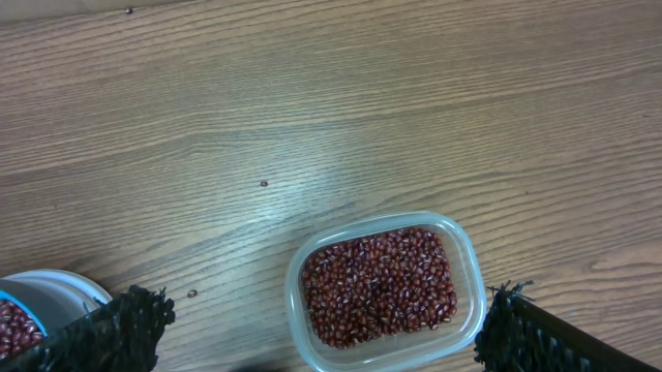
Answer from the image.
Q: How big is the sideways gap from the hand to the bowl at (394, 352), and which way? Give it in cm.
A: Right by 5.3 cm
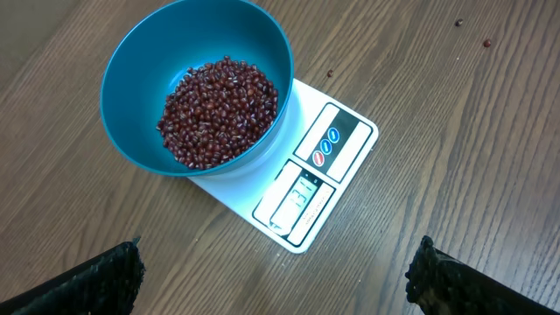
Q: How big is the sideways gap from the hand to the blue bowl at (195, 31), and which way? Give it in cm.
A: Left by 8.6 cm
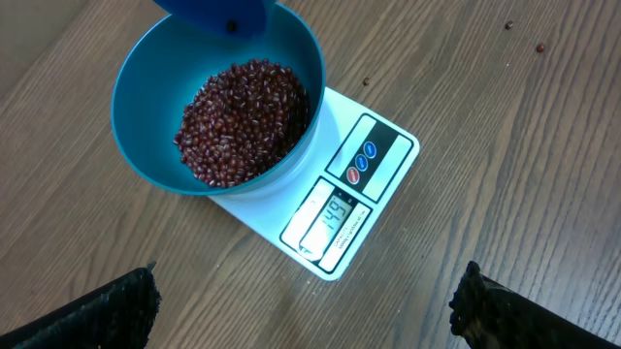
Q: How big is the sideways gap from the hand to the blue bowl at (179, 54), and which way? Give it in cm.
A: Left by 11.8 cm
